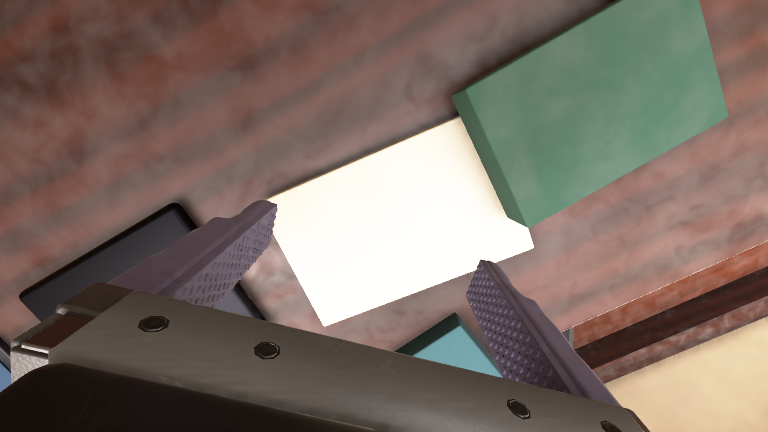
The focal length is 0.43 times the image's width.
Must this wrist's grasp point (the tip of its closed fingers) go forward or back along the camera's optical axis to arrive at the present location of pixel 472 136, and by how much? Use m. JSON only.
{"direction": "forward", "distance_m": 0.095}

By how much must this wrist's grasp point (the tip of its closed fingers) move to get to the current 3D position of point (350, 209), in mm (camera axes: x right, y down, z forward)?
(-26, -25, 125)

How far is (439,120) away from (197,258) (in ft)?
0.809

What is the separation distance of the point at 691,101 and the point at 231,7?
370 mm

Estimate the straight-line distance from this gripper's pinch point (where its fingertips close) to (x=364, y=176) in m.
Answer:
0.129

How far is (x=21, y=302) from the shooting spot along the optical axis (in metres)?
0.356

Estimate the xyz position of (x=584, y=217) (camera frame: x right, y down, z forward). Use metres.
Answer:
(0.194, 0.001, 0.331)

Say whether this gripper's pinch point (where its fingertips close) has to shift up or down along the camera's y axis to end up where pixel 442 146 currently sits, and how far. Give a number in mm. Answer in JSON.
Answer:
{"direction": "up", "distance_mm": 79}

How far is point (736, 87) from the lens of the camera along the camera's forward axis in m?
0.297

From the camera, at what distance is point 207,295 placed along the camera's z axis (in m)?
0.112

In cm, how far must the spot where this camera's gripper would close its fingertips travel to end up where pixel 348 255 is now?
14.2

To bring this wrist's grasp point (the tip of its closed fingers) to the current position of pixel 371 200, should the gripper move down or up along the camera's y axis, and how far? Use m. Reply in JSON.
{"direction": "up", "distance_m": 0.033}

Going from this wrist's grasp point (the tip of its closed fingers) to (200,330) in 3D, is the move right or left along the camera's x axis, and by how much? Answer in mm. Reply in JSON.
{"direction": "left", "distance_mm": 30}

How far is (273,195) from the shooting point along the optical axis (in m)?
0.314

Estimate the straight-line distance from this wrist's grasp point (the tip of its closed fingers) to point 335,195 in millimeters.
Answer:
133

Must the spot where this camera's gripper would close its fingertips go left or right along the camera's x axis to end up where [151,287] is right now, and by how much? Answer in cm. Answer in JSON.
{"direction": "left", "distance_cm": 5.4}

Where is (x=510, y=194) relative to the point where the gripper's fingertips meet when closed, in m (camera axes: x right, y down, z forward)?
(0.104, -0.036, 0.084)

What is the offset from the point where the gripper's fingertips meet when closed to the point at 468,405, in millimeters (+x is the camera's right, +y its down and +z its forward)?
(21, 17, -120)

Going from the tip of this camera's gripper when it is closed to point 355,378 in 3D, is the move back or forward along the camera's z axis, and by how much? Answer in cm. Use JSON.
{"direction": "back", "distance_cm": 12.1}

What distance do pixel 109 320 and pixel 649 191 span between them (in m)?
0.401
